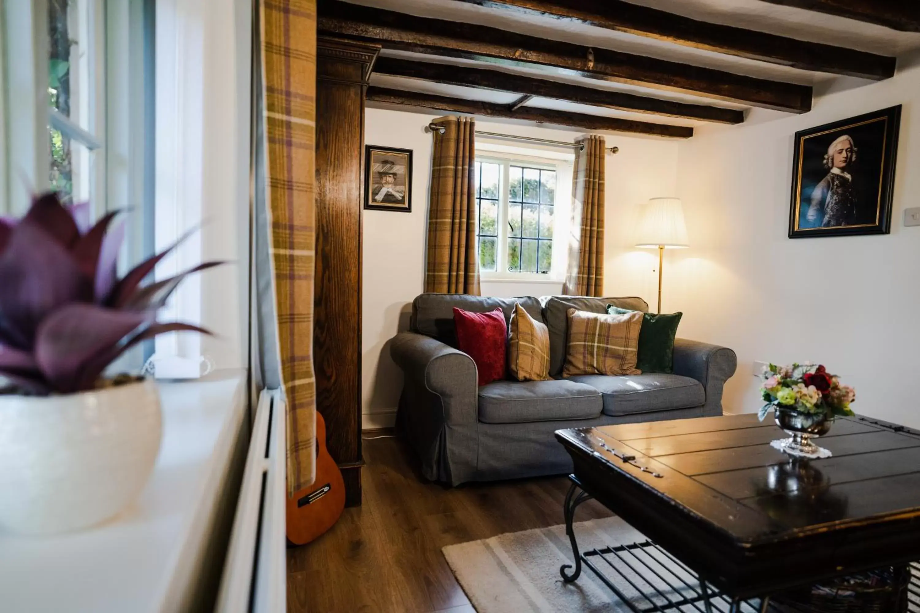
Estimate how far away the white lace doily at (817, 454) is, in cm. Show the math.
Endpoints: (772, 440), (829, 457)
True span: about 19.4 cm
Span in the image = sqrt((829 - 772)^2 + (457 - 440)^2) = 59 px
Focal length: about 490 px
Depth = focal length * true span / span in the image = 490 * 19.4 / 59 = 161.1 cm
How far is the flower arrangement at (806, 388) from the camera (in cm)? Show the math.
Endpoints: (760, 392), (855, 392)
True span: about 29.3 cm
Span in the image = 855 - 760 = 95 px
Depth = focal length * true span / span in the image = 490 * 29.3 / 95 = 151.1 cm
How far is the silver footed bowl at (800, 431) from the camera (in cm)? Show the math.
Endpoints: (774, 420), (833, 420)
True span: about 18.8 cm
Span in the image = 833 - 774 = 59 px
Depth = focal length * true span / span in the image = 490 * 18.8 / 59 = 156.1 cm
